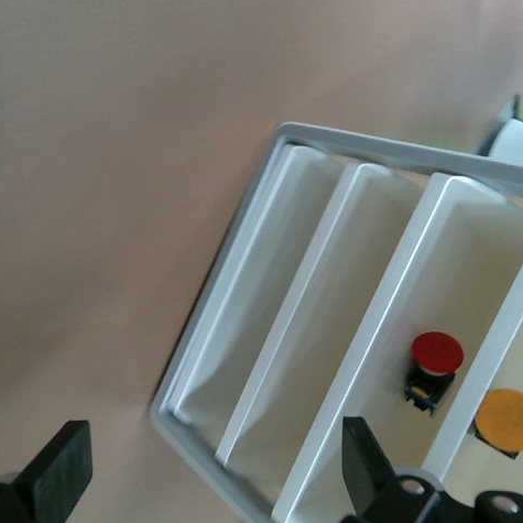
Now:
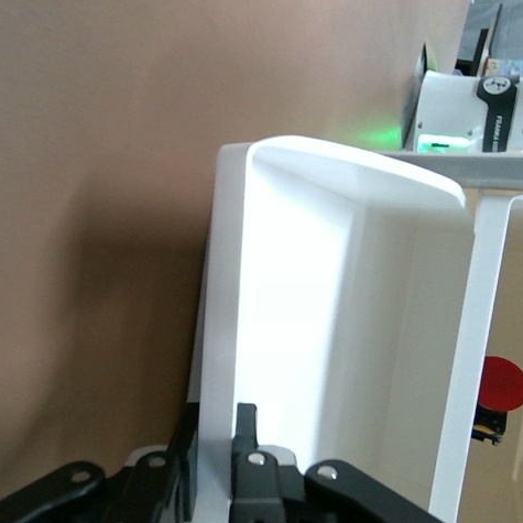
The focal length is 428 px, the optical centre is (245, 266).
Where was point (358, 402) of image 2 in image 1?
[323, 326]
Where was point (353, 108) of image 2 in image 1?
[413, 129]
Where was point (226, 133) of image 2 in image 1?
[283, 112]
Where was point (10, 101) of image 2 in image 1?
[148, 51]
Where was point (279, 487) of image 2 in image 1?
on the gripper
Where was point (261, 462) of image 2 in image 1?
on the gripper
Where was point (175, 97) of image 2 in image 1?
[250, 76]
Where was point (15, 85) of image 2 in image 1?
[153, 42]
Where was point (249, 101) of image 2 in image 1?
[309, 95]
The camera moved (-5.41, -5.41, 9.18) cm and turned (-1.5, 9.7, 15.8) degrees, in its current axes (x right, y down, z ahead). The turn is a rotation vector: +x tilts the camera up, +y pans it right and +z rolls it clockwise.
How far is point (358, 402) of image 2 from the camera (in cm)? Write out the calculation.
In image 1: (323, 326)
Lens distortion: small
With the camera's turn undone = (323, 326) rotated by (1.5, -9.7, -15.8) degrees = (262, 301)
Parallax in y = 301 − 402 = -101 px
Pixels from centre = 301 − 266 = 35 px
Depth = (focal length × move down − pixels from centre × move ahead) / parallax = (428 × (-5.41) − 35 × 9.18) / (-101) = (-2315.48 − 321.3) / (-101) = -2636.78 / (-101) = 26.1 cm
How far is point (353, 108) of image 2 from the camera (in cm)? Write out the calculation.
In image 1: (413, 129)
Lens distortion: small
With the camera's turn undone = (413, 129) rotated by (1.5, -9.7, -15.8) degrees = (293, 93)
Parallax in x = 293 − 353 = -60 px
Pixels from centre = 293 − 245 = 48 px
Depth = (focal length × move right − pixels from centre × move ahead) / parallax = (428 × (-5.41) − 48 × 9.18) / (-60) = (-2315.48 − 440.64) / (-60) = -2756.12 / (-60) = 45.9 cm
